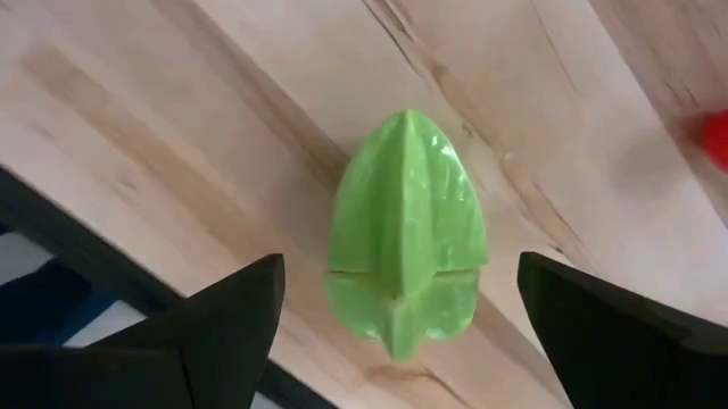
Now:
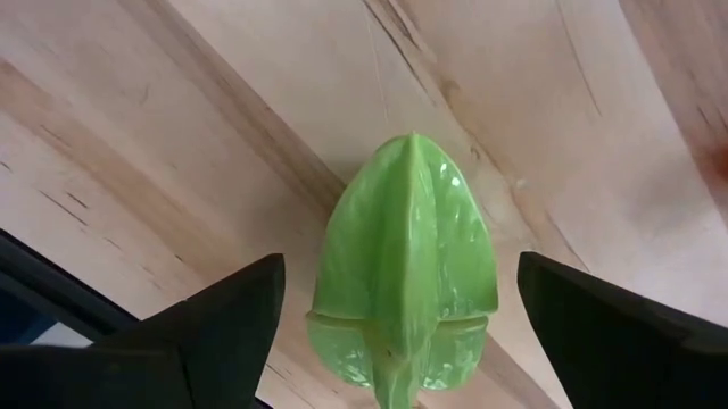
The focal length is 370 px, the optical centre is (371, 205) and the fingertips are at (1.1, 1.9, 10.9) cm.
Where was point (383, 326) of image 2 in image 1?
[387, 278]
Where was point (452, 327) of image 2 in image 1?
[446, 277]
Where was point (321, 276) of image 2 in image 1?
[332, 238]
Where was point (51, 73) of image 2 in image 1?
[109, 73]
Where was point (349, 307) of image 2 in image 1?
[358, 262]
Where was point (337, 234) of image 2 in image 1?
[345, 200]
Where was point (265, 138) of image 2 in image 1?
[282, 121]
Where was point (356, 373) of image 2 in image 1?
[366, 320]
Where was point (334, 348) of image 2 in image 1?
[348, 298]
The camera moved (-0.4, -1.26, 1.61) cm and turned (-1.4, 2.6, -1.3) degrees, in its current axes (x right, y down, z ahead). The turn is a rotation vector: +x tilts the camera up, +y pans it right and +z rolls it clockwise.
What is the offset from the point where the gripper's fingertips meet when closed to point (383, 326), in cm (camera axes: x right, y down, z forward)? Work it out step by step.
In image 1: (387, 278)
Lens distortion: small
Without the rotation = (387, 278) rotated by (1.4, -2.6, 1.3) degrees = (369, 269)
Disparity in y = 269 - 326 = -57 px
Pixels from centre = 269 - 205 = 64 px
Depth = (focal length * move down - pixels from centre * move ahead) / disparity = (370 * (-1.26) - 64 * 1.61) / (-57) = (-466.2 - 103.04) / (-57) = -569.24 / (-57) = 10.0 cm
Right of the camera = (x - centre x) * depth / focal length = (383 - 371) * 10.0 / 370 = 0.3 cm
Down from the camera = (y - centre y) * depth / focal length = (326 - 205) * 10.0 / 370 = 3.3 cm
Offset = (right, down, depth) - fingertips = (0.3, 3.3, 10.0) - (1.1, 1.9, 10.9) = (-0.8, 1.4, -0.9) cm
Between the fingers? maybe
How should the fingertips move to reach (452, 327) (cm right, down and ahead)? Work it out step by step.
In image 1: (446, 277)
Lens distortion: small
Without the rotation = (446, 277) rotated by (1.4, -2.6, 1.3) degrees = (427, 269)
Disparity in y = 269 - 327 = -58 px
Pixels from centre = 269 - 205 = 64 px
Depth = (focal length * move down - pixels from centre * move ahead) / disparity = (370 * (-1.26) - 64 * 1.61) / (-58) = (-466.2 - 103.04) / (-58) = -569.24 / (-58) = 9.8 cm
Right of the camera = (x - centre x) * depth / focal length = (452 - 371) * 9.8 / 370 = 2.1 cm
Down from the camera = (y - centre y) * depth / focal length = (327 - 205) * 9.8 / 370 = 3.2 cm
Offset = (right, down, depth) - fingertips = (2.1, 3.2, 9.8) - (1.1, 1.9, 10.9) = (1.0, 1.3, -1.1) cm
Between the fingers? yes
